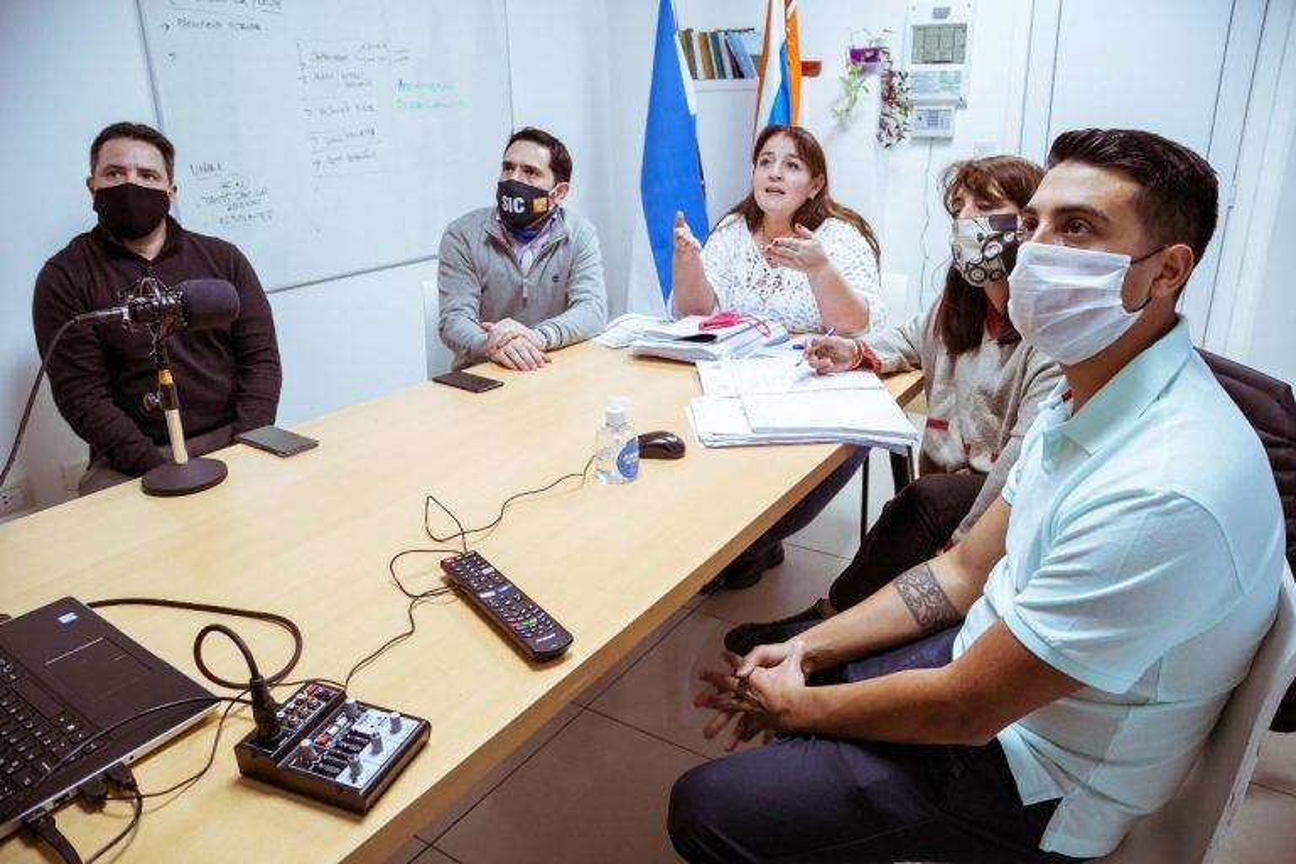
Operator: Before I do anything, I need to know how wide the tv remote control is.
Robot: roughly 5 centimeters
Operator: Report the depth value at the tv remote control.
Robot: About 130 centimeters from the camera.
